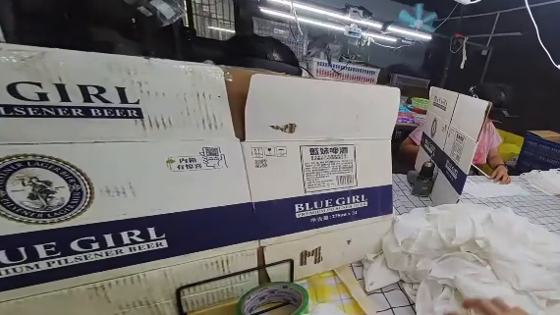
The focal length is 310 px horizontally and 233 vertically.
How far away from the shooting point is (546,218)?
0.79 metres

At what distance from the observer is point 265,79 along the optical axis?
45.4 cm

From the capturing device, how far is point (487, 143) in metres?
1.39

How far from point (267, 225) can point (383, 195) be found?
206 mm

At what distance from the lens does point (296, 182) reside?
21.13 inches

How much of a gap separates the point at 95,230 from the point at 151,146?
14.6 cm

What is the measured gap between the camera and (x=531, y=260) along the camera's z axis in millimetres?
418

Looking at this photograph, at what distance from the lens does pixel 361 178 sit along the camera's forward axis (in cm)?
56.3

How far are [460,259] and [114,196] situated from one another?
0.49m

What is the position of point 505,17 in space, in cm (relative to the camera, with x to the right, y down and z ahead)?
(239.9, -223.5, 307.9)

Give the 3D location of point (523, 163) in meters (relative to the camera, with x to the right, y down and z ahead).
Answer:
(1.904, 0.025, 2.098)

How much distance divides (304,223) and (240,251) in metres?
0.10

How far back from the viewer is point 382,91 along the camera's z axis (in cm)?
51.3

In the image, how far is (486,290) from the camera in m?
0.40

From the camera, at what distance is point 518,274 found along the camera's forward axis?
0.40 m

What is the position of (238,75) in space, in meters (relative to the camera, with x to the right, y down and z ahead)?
(-0.044, -0.140, 0.483)
